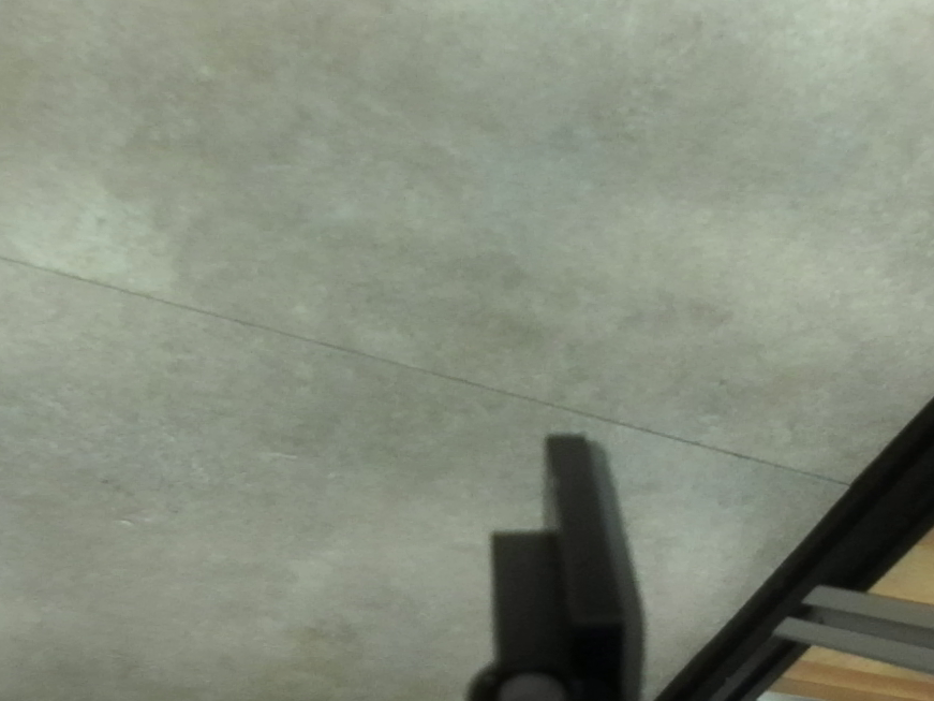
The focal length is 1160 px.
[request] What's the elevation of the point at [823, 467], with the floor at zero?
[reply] 0.0cm
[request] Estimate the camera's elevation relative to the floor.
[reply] 24.8cm
